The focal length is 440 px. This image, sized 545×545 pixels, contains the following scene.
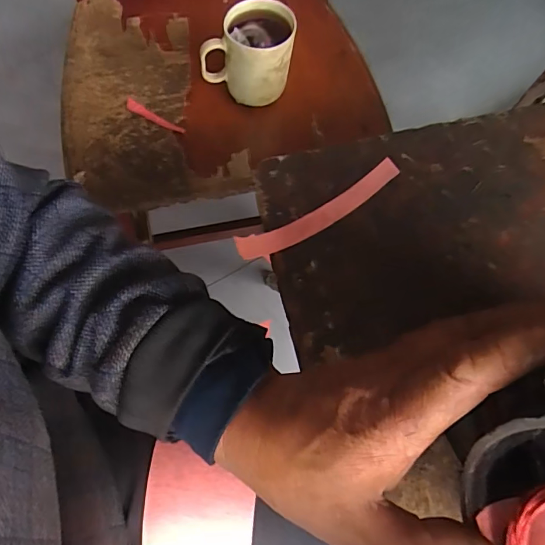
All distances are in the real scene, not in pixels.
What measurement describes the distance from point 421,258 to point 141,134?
0.40 metres

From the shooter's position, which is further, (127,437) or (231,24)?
(231,24)

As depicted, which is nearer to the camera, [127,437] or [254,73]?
[127,437]

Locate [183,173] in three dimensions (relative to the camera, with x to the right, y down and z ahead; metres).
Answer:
(-0.113, -0.124, 0.545)

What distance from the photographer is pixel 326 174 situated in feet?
1.21

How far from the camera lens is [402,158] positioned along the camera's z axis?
0.38m

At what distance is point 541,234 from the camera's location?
365 millimetres

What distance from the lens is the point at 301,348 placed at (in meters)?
0.33

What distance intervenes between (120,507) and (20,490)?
0.20 m

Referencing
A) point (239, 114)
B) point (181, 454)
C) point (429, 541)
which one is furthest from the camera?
point (239, 114)

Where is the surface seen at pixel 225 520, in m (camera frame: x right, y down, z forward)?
(-0.041, 0.206, 0.370)

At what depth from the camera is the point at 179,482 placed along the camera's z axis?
1.215ft

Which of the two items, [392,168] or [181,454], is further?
[181,454]

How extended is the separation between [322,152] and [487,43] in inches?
45.82

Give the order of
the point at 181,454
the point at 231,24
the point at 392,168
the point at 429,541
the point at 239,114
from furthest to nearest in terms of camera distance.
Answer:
the point at 239,114 → the point at 231,24 → the point at 181,454 → the point at 392,168 → the point at 429,541

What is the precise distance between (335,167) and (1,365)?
27.7cm

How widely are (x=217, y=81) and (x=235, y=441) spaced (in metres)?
0.48

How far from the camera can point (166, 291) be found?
271 millimetres

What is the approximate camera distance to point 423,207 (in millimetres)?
368

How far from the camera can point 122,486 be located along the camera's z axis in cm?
37.3

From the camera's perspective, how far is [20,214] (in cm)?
26.6

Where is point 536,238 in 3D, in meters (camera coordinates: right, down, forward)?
(0.199, -0.026, 0.363)

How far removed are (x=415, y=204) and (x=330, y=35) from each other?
33.9 centimetres
